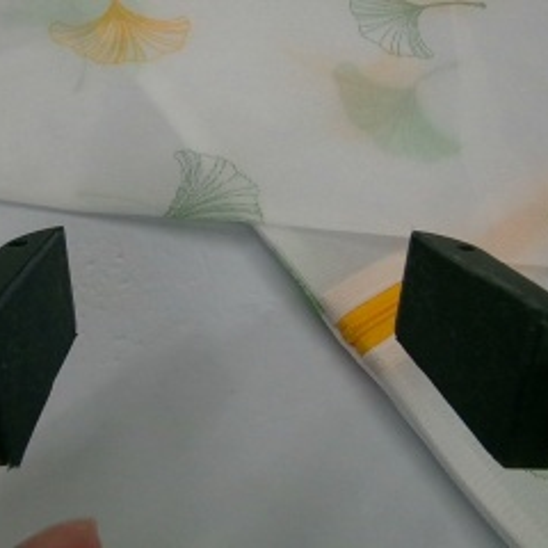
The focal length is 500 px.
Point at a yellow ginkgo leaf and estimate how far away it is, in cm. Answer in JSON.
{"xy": [119, 39], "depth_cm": 20.4}
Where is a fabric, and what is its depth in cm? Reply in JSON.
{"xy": [345, 122], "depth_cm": 18.5}
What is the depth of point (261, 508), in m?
0.124
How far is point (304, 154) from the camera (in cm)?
17.7
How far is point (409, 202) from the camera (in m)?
0.169
